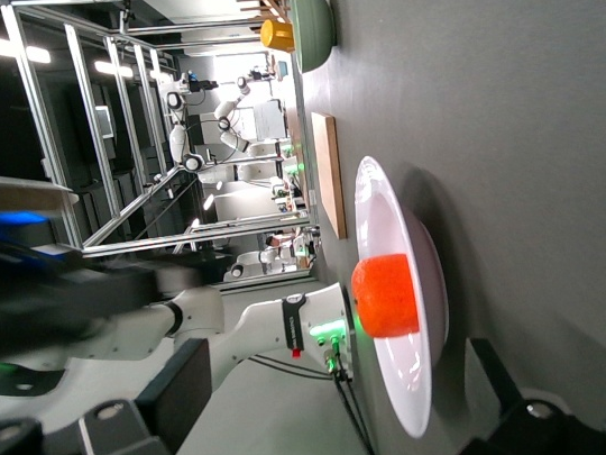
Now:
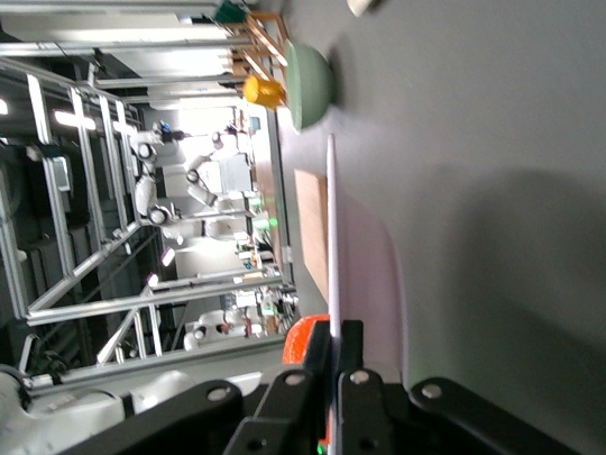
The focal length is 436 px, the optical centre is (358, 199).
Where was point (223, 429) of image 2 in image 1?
on the gripper
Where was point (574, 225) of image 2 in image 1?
[477, 143]
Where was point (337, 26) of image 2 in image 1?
out of view
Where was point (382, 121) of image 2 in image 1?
[366, 60]
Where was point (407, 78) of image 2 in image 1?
[380, 16]
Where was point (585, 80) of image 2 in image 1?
[479, 13]
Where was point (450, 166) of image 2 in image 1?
[408, 99]
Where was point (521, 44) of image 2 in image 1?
out of view
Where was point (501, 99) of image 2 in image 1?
[435, 33]
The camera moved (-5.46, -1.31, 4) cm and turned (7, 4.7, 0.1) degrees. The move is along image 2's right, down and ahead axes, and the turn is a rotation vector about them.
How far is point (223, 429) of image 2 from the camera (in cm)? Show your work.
Same point in image 1: it moves with the camera, so can't triangulate
Depth ~ 10.6 cm
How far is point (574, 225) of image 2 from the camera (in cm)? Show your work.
Same point in image 1: (477, 143)
Lens distortion: small
Corrected for the turn = (477, 143) rotated by (-7, -4.7, -0.1) degrees = (438, 197)
Shift in x = 438 - 574 = -136 px
Pixels from centre = 438 - 358 = 80 px
Depth = (focal length * move right - pixels from centre * move ahead) / shift = (436 * (-5.46) - 80 * 4) / (-136) = (-2380.56 - 320) / (-136) = -2700.56 / (-136) = 19.9 cm
